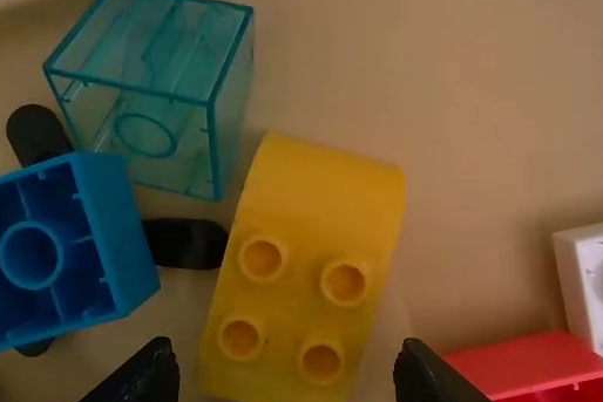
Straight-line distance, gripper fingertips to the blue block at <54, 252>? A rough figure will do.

It measures 5 cm.

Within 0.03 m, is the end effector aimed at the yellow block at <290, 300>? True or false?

true

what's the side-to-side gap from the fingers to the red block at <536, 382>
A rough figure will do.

About 5 cm to the right.

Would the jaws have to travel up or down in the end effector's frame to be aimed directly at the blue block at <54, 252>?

It's up in the gripper's frame.

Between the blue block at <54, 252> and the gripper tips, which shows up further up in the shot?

The blue block at <54, 252> is further up in the shot.

